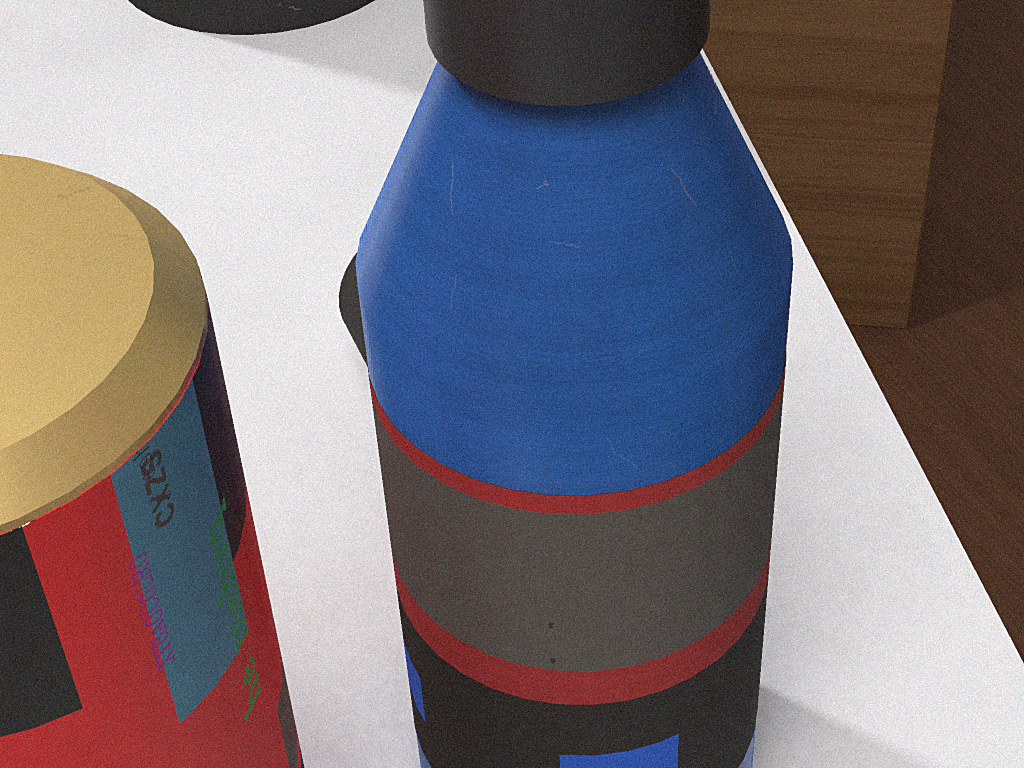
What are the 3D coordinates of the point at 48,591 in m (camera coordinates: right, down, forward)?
(-0.040, 0.018, 0.160)

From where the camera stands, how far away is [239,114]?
416 millimetres

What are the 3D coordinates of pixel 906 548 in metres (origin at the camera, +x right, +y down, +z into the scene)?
(0.067, 0.028, 0.317)

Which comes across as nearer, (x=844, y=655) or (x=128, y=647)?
(x=128, y=647)

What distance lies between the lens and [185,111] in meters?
0.42

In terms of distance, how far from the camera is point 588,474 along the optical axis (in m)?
0.21

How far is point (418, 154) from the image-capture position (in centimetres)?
20.3

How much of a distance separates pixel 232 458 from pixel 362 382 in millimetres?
171

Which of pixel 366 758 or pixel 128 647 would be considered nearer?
pixel 128 647

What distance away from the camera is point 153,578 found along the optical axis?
169 mm

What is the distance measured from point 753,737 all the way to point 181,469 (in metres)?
0.14

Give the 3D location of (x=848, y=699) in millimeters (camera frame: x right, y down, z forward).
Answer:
(53, 50, 295)

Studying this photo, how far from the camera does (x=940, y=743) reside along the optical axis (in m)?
0.29

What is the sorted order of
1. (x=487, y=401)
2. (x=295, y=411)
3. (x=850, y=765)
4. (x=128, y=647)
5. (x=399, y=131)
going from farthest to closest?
(x=399, y=131) → (x=295, y=411) → (x=850, y=765) → (x=487, y=401) → (x=128, y=647)

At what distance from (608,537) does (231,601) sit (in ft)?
0.17

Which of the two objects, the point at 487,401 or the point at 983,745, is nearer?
the point at 487,401

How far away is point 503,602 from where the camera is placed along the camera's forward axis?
0.23m

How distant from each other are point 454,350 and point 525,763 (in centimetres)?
7.2

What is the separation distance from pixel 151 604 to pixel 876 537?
176mm

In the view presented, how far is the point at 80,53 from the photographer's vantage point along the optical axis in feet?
1.43

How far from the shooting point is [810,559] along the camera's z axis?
1.038 feet

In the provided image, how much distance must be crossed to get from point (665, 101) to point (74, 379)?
6.9cm

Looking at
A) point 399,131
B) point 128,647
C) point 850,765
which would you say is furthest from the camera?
point 399,131
